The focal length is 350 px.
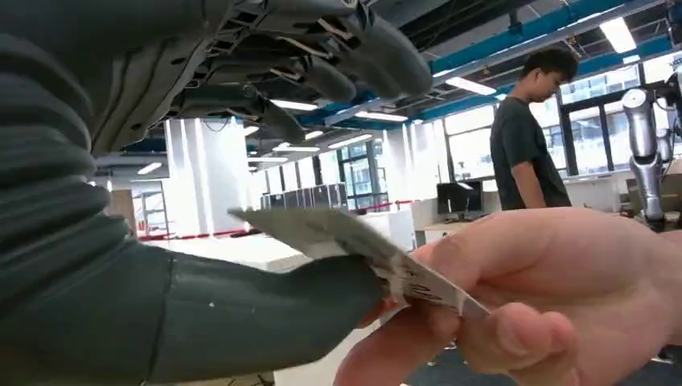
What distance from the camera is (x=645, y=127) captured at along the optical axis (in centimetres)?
136.7

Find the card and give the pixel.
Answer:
[346, 244]
